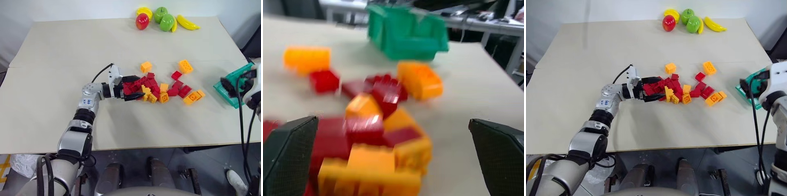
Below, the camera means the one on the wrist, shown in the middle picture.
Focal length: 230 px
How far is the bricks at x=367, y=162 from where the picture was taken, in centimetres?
It's 14.9 centimetres away.
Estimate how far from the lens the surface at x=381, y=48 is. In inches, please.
Approximately 19.9 inches.
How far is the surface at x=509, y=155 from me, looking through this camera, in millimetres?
I'd say 75 millimetres.
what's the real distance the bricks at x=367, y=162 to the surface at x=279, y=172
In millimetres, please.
~92 millimetres
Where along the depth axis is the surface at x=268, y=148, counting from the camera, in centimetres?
The surface at x=268, y=148 sits about 6.5 centimetres away.
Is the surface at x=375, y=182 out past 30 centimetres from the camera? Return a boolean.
false
